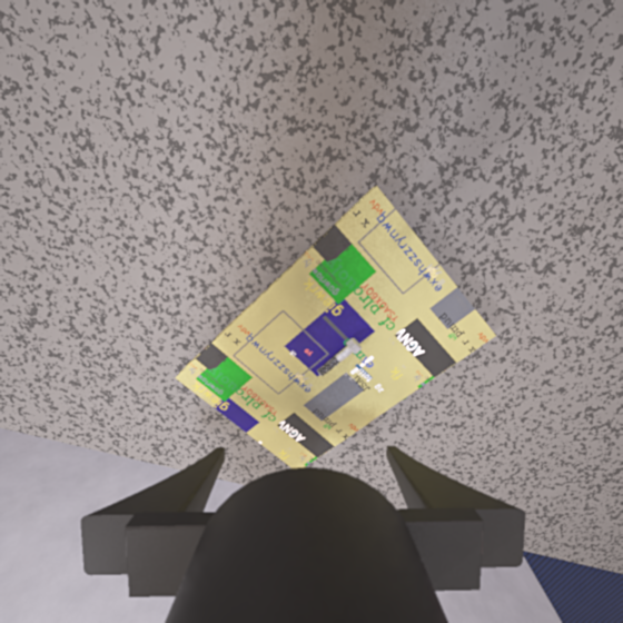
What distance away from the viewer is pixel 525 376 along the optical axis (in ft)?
0.719

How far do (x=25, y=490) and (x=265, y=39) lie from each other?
75.1 centimetres

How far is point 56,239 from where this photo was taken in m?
0.187

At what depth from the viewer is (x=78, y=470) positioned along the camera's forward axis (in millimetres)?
564

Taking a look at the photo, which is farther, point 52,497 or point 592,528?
point 52,497

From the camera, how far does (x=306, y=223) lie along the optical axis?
18.1 centimetres

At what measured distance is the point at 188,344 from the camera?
21.4 cm

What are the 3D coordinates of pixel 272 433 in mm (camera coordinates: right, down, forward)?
(-31, 97, 231)

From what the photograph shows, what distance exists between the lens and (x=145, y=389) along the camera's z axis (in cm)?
22.9

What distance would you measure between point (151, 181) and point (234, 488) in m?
0.647

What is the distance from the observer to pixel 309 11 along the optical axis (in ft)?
0.474

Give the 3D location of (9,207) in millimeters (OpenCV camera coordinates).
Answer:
(-188, -65, 181)

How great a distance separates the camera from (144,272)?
194mm

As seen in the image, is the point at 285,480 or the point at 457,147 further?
the point at 457,147

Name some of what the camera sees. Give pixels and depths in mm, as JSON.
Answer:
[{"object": "book", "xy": [316, 322], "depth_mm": 196}, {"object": "bolt", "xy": [340, 356], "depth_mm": 197}]

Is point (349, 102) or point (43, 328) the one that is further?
point (43, 328)

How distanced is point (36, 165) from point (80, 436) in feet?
0.691

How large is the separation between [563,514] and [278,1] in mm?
446
